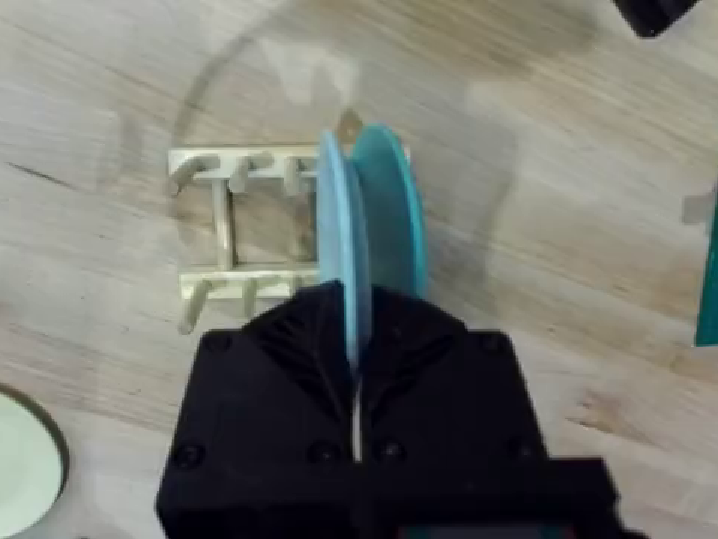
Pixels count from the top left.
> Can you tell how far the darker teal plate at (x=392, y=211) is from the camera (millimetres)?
around 220mm
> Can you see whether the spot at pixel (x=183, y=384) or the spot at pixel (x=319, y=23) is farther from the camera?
the spot at pixel (x=183, y=384)
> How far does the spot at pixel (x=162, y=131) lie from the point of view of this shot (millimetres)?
around 286mm
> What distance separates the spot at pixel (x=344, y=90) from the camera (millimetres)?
around 290mm
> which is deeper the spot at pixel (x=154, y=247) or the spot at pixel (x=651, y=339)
the spot at pixel (x=651, y=339)
